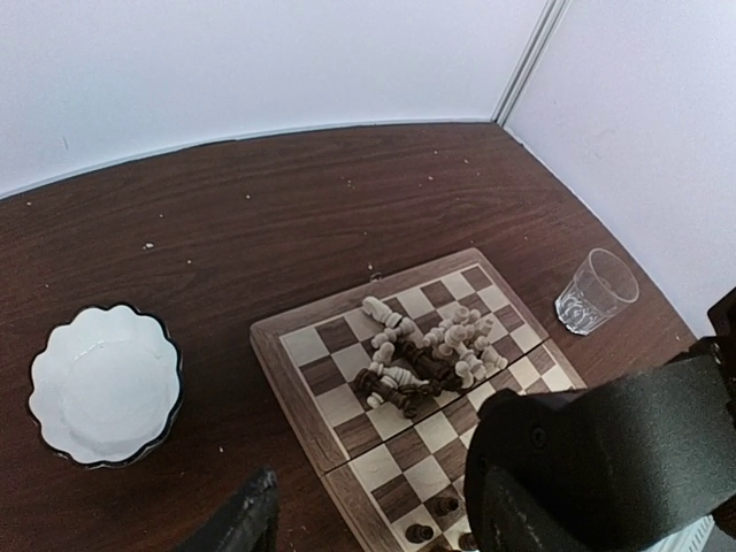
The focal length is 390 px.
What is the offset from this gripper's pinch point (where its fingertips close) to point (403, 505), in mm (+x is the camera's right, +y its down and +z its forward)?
(18, 114, 172)

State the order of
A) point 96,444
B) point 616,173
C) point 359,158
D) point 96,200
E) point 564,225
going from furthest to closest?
1. point 616,173
2. point 564,225
3. point 359,158
4. point 96,200
5. point 96,444

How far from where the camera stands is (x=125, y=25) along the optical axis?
326mm

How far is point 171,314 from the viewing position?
0.336 m

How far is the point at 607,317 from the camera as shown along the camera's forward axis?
0.423 metres

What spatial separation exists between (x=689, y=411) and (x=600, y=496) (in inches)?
1.14

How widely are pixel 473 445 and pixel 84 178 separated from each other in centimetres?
55.5

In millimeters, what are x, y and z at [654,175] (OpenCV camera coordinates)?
(532, -216, 595)

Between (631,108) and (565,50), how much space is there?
19.9 cm

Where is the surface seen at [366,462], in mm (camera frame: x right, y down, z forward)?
(-10, 135, 279)

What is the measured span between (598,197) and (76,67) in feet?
3.048

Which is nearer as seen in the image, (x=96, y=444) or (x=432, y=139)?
(x=96, y=444)

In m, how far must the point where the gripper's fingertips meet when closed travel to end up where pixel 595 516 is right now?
0.054

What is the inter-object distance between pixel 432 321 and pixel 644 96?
629 millimetres

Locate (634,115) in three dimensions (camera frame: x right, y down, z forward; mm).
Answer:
(497, -334, 591)

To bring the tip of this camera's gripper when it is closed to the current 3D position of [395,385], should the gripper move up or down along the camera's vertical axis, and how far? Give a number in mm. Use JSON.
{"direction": "down", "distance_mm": 28}

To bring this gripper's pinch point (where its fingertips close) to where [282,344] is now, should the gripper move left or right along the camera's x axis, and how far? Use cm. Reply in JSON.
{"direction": "left", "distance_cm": 8.4}

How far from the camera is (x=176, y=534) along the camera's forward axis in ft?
0.739

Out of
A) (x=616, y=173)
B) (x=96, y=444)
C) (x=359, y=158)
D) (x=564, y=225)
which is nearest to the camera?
(x=96, y=444)

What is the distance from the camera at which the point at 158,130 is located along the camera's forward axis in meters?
0.465

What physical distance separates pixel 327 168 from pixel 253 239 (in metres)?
0.175

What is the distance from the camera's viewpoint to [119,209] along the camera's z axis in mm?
393

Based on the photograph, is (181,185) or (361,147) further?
(361,147)

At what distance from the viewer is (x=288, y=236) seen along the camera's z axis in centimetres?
43.4

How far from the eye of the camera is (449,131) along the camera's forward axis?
2.332 feet

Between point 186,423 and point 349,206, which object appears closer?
point 186,423

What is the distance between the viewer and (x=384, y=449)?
29.0cm
